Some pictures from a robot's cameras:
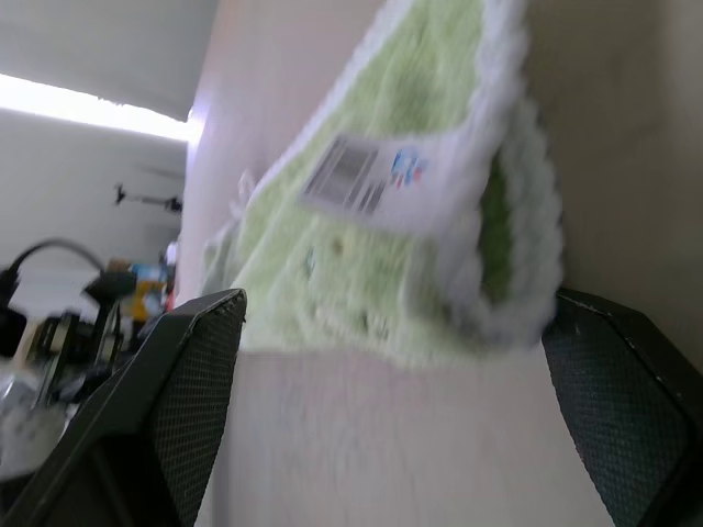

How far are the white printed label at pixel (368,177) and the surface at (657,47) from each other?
6.4 centimetres

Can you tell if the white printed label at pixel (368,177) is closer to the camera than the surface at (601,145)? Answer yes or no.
No

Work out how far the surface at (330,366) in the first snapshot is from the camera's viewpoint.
20.2 centimetres

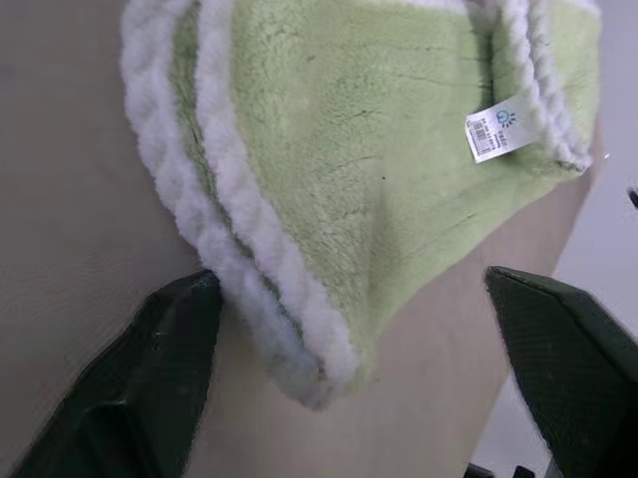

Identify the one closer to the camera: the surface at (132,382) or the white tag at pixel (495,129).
The surface at (132,382)

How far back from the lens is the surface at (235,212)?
8.1 centimetres

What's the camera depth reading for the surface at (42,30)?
7.2 centimetres

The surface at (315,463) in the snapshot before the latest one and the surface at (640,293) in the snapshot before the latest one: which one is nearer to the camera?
The surface at (640,293) in the snapshot before the latest one

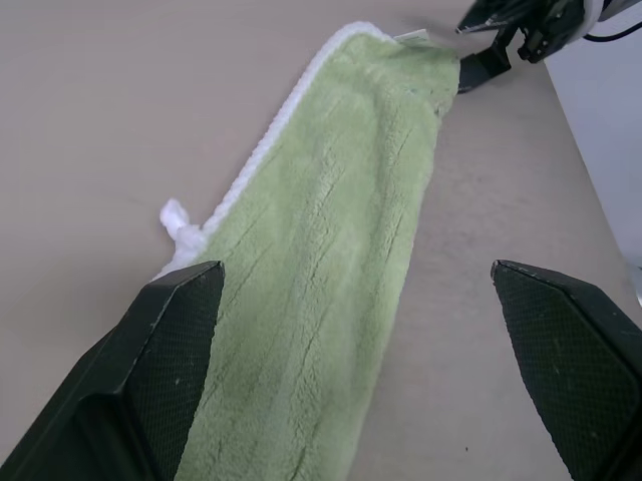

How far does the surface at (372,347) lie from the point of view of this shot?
17.7 centimetres

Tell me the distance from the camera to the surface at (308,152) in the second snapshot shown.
9.9 centimetres

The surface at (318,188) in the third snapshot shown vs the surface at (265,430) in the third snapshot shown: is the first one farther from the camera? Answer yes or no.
Yes

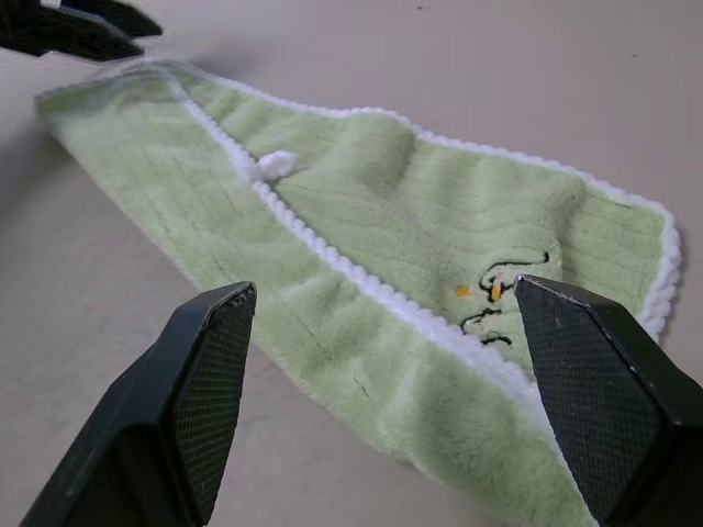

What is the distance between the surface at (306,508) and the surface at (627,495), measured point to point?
11.7 centimetres

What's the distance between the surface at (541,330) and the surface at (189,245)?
17.9 centimetres

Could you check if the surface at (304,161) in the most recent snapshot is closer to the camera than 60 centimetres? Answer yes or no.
Yes

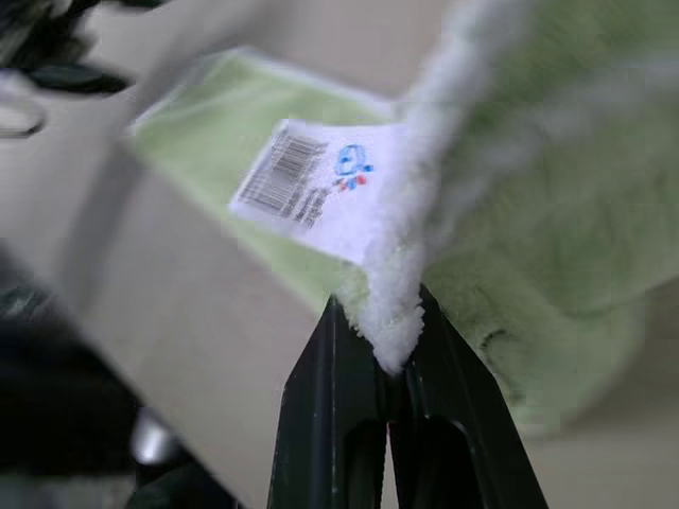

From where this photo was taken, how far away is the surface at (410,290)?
6.9 centimetres

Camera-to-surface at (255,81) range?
30.6 centimetres

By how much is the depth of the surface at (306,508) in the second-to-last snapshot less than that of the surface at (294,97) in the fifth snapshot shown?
12.5 centimetres

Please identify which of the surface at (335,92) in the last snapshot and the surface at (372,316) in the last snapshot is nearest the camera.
The surface at (372,316) in the last snapshot

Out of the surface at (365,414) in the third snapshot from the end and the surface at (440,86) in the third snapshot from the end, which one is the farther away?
The surface at (440,86) in the third snapshot from the end

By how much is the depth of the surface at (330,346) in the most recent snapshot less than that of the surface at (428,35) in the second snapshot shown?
8.4 centimetres

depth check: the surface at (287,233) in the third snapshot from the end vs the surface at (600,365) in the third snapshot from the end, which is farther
The surface at (287,233) in the third snapshot from the end

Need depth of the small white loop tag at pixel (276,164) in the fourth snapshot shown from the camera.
24.0 centimetres

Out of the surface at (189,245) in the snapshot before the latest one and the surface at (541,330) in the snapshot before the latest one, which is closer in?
The surface at (541,330) in the snapshot before the latest one

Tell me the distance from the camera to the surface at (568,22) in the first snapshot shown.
9.7 centimetres

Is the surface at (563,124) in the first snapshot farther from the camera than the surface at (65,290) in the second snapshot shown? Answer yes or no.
Yes

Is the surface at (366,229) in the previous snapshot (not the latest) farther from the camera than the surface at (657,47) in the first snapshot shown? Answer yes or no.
Yes

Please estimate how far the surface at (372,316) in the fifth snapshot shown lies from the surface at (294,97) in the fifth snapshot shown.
24.1 centimetres

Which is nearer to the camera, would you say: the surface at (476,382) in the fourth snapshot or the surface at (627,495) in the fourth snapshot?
The surface at (627,495) in the fourth snapshot

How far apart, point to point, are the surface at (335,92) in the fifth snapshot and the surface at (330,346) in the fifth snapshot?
22.4 centimetres

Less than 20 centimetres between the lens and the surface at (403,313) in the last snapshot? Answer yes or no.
Yes

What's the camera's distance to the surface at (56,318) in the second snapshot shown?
7.3 centimetres

